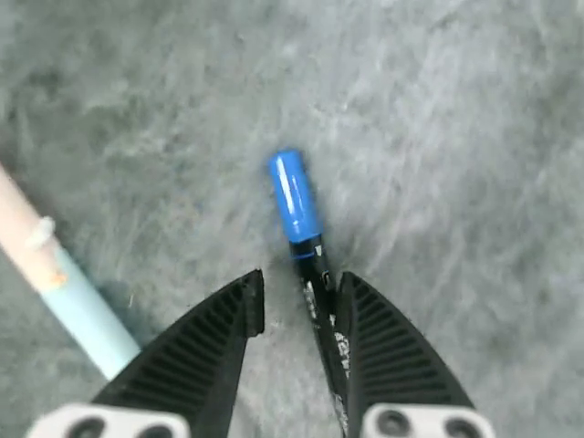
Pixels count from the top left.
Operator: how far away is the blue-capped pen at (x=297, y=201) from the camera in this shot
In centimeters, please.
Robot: Roughly 11.7 cm.
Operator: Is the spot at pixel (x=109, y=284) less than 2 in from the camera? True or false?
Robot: False.
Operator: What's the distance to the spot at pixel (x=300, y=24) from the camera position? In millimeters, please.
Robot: Roughly 114 mm.
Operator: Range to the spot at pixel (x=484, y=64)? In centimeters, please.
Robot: Roughly 11.9 cm.
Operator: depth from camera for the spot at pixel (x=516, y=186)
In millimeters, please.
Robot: Roughly 126 mm.
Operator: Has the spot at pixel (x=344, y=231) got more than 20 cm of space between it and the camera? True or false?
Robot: False.
